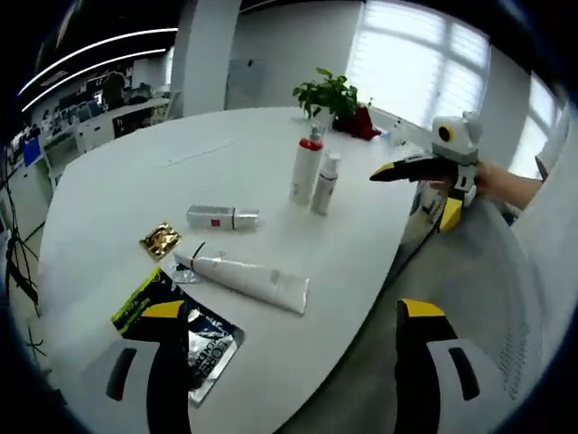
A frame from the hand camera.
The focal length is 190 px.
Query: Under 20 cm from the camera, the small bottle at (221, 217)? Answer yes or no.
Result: no
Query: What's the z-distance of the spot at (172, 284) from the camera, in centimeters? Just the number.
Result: 21.3
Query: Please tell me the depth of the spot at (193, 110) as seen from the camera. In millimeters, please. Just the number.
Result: 2273
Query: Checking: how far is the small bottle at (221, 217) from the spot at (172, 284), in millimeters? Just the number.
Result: 132
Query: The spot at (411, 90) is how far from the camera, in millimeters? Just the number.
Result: 1628
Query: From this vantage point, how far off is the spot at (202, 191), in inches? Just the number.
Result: 15.0
